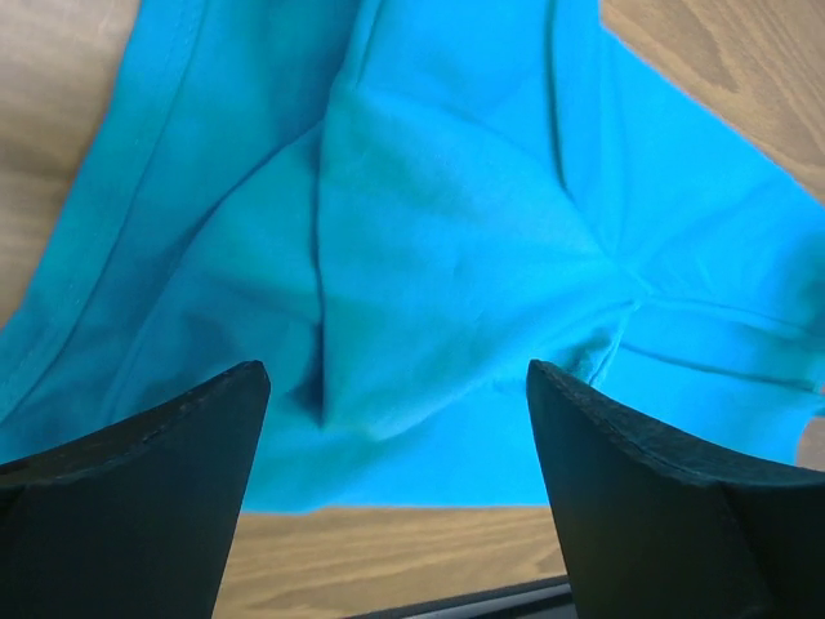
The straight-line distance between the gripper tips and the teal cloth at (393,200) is 5.8 cm.
